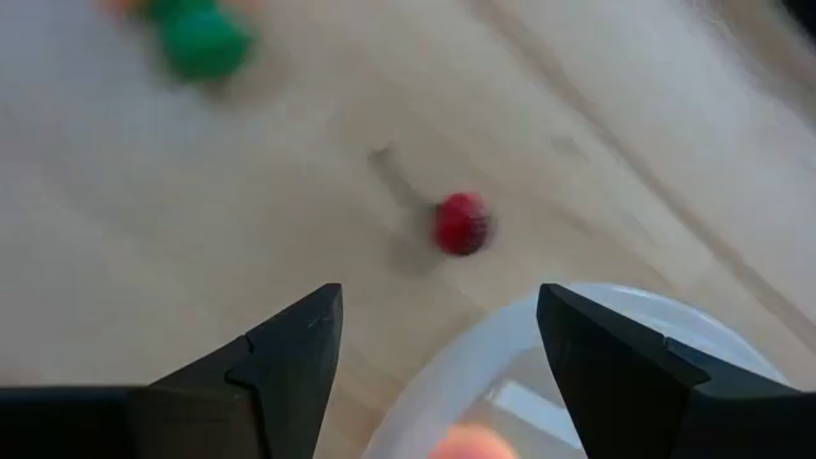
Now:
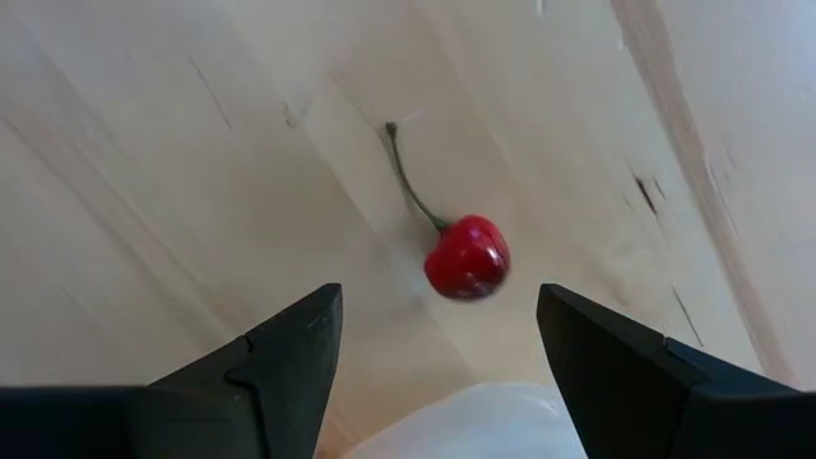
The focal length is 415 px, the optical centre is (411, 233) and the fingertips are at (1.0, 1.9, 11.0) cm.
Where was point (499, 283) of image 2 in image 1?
[490, 237]
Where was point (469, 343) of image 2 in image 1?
[479, 288]
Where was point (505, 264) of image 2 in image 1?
[491, 222]
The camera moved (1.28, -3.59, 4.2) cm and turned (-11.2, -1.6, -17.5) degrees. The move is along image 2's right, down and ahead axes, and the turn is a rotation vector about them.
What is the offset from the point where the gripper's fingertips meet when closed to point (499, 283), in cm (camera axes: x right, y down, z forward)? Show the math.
Same point in image 1: (490, 237)
Lens distortion: small
Corrected for the turn = (490, 237) rotated by (11.2, 1.6, 17.5) degrees = (510, 182)
Parallax in y = 182 - 283 = -101 px
Pixels from centre = 182 - 233 = -51 px
Depth = (focal length * move down - pixels from centre * move ahead) / parallax = (415 * (-3.59) - (-51) * 4.2) / (-101) = (-1489.85 - (-214.2)) / (-101) = -1275.65 / (-101) = 12.6 cm
Right of the camera = (x - centre x) * depth / focal length = (499 - 411) * 12.6 / 415 = 2.7 cm
Down from the camera = (y - centre y) * depth / focal length = (283 - 233) * 12.6 / 415 = 1.5 cm
Offset = (right, down, depth) - fingertips = (2.7, 1.5, 12.6) - (1.0, 1.9, 11.0) = (1.7, -0.4, 1.6) cm
If I closed now, would that point be between the fingertips? no
